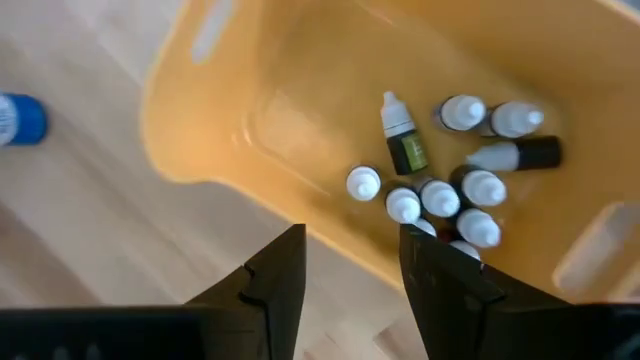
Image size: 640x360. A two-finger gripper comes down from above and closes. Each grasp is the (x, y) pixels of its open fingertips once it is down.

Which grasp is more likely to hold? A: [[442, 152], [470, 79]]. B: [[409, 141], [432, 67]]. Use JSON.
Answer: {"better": "A", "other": "slips"}

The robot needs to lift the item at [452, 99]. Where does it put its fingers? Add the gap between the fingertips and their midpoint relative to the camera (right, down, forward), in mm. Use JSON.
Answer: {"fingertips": [[445, 79], [454, 149]], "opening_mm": 39, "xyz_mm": [70, -37, 180]}

